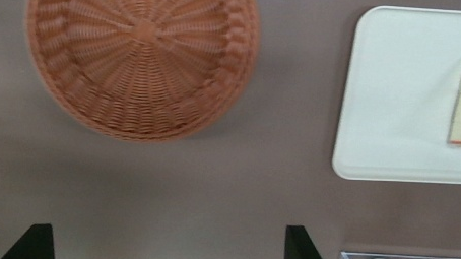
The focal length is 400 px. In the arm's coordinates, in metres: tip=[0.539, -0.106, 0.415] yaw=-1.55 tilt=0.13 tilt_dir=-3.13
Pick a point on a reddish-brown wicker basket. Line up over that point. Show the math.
Reddish-brown wicker basket: pixel (143, 27)
Spot straight below the gripper: (191, 58)
Gap right in the picture ≈ -0.063 m
Gap up in the picture ≈ 0.042 m
Picture right, in the arm's axes = (cos(yaw), sin(yaw)) = (cos(-1.55), sin(-1.55)) = (0.021, -1.000)
Picture up, in the arm's axes = (-sin(yaw), cos(yaw)) = (1.000, 0.021)
Move = gap right × picture right + gap up × picture up = -0.063 × (0.021, -1.000) + 0.042 × (1.000, 0.021) = (0.041, 0.064) m
Target = tip + move = (0.539, -0.106) + (0.041, 0.064) = (0.580, -0.042) m
Length of the move = √(0.041² + 0.064²) = 0.076 m
Lined up before moving (within 0.02 m)? 0.076 ≥ 0.02, so no
